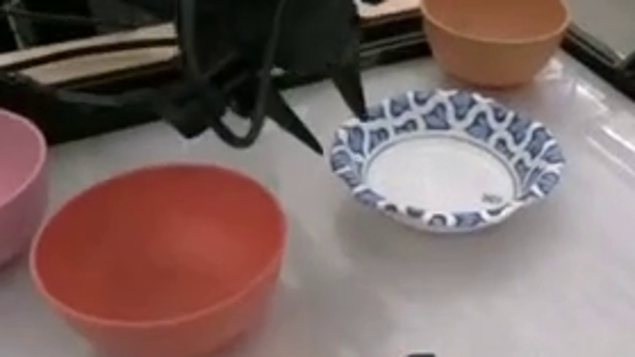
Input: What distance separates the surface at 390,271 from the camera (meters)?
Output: It's roughly 0.553 meters from the lens.
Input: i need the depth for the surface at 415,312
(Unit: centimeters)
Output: Its depth is about 52.1 centimeters.
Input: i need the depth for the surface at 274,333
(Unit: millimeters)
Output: The surface at 274,333 sits about 513 millimeters away.
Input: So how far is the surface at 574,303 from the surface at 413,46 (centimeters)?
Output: My estimate is 37.1 centimeters.
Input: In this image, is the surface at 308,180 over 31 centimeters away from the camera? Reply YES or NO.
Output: YES.
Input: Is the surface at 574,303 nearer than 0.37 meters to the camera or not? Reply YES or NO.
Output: NO.
